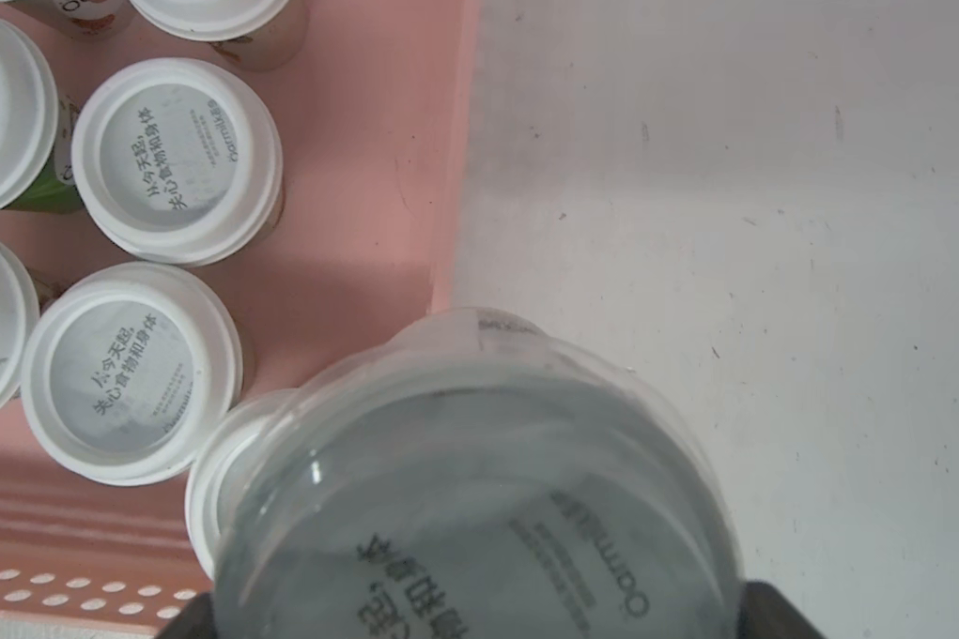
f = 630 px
Question: Scanning this image right to left, as in Arabic, would you reach the yogurt cup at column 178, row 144 after or before the centre?
Answer: after

Question: To move the yogurt cup toward the middle of the image, do I slide it right or left?
Answer: right

